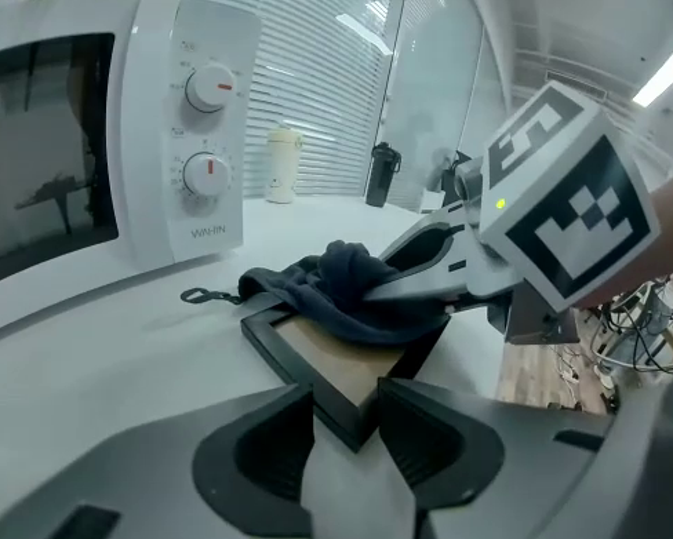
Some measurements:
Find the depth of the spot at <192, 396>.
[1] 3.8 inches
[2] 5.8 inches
1
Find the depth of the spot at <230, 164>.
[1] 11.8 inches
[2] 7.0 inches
2
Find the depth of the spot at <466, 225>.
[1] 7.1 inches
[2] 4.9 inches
2
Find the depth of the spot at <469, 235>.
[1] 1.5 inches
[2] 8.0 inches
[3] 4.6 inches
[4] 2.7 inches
3
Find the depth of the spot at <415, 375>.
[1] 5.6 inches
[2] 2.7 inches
1
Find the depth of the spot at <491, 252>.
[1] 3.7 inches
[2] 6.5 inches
1
